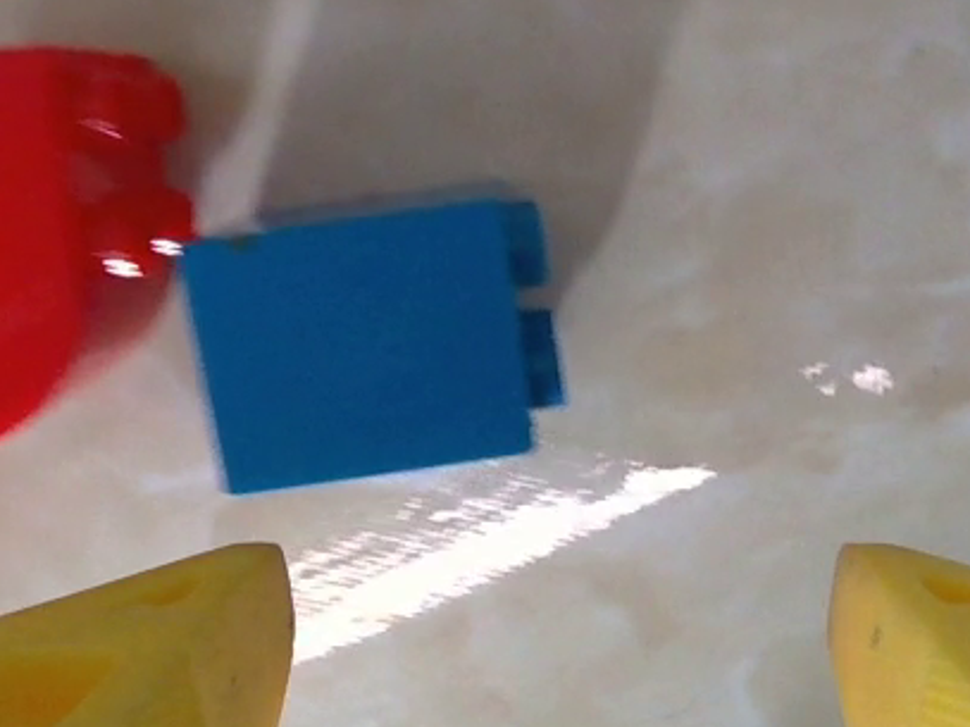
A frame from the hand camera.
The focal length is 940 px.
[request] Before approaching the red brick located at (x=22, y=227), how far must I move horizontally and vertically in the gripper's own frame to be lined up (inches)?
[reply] 2.5 left; 1.0 up
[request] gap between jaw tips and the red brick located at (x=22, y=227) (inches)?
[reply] 2.9
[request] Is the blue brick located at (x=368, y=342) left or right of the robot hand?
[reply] left
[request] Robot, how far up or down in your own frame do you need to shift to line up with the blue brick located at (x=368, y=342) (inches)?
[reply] 0.5 up
